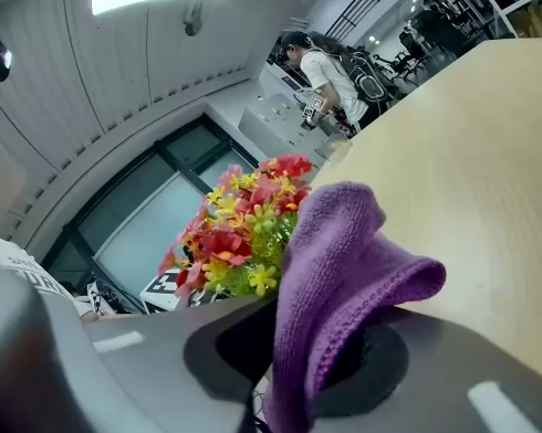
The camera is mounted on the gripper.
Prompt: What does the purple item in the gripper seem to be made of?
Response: Soft, fuzzy fabric

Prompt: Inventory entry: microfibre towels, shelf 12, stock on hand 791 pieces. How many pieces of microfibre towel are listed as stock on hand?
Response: 791 pieces

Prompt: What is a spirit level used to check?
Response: A spirit level is used to check whether a surface is perfectly horizontal or vertical.

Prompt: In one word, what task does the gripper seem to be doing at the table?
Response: Wiping

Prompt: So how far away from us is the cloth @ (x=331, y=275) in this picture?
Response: 0.07 m

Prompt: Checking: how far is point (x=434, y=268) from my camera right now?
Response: 0.06 m

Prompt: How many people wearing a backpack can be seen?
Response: There is one person wearing a backpack.

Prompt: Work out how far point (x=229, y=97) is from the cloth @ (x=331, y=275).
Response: 3.38 m

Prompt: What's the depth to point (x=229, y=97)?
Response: 2.58 m

